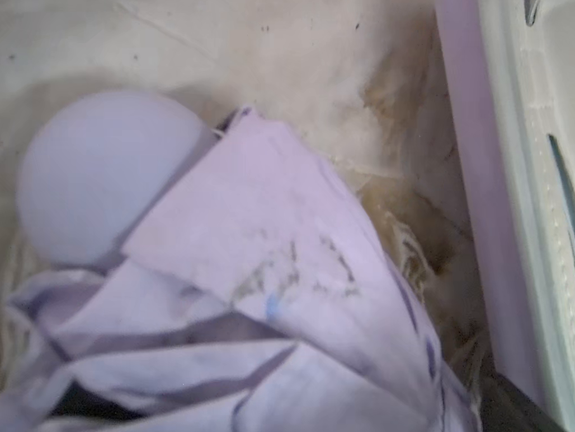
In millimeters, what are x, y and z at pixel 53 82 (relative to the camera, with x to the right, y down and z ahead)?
(-60, -32, 98)

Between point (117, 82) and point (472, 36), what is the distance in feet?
0.308

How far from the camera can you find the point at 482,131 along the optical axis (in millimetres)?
91

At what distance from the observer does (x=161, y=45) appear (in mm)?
107

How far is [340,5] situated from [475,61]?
2.31 inches

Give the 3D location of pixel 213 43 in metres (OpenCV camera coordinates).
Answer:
(-0.022, -0.049, 0.112)

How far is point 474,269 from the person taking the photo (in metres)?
0.141

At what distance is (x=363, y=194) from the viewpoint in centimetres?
12.7

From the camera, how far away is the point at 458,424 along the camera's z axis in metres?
0.088

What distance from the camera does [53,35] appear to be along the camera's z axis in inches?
3.88

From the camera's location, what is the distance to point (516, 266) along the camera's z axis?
3.57 inches

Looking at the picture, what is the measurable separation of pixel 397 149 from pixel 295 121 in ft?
0.132

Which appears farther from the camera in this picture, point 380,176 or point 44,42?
point 380,176

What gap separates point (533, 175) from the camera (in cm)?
8.5

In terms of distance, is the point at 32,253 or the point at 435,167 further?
the point at 435,167

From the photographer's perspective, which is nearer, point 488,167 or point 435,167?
point 488,167

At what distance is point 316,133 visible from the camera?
0.122 meters

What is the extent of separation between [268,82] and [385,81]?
45 mm

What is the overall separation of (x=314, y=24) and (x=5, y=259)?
4.22 inches

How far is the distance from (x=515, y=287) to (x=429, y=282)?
0.044 m

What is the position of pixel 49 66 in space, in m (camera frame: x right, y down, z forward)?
(-0.061, -0.036, 0.098)
